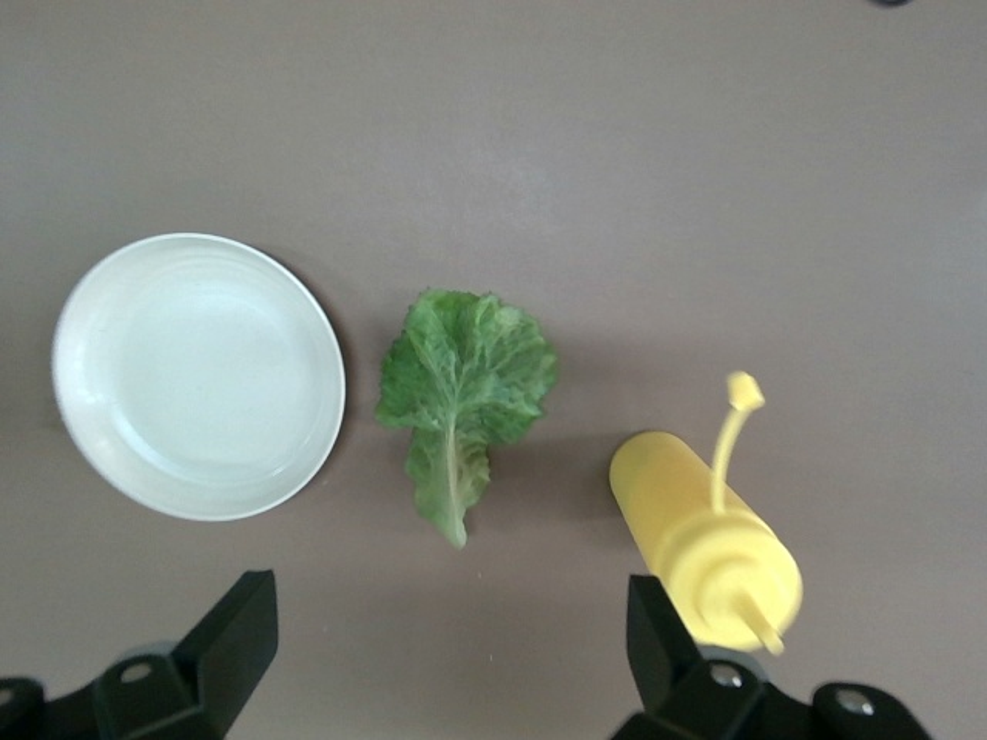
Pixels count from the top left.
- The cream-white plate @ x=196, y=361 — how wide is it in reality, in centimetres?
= 19.7
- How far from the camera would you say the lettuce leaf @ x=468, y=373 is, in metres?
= 0.406
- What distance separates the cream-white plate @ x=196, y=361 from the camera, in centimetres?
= 41.9
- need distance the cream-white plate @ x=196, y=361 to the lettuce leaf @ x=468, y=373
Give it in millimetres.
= 193
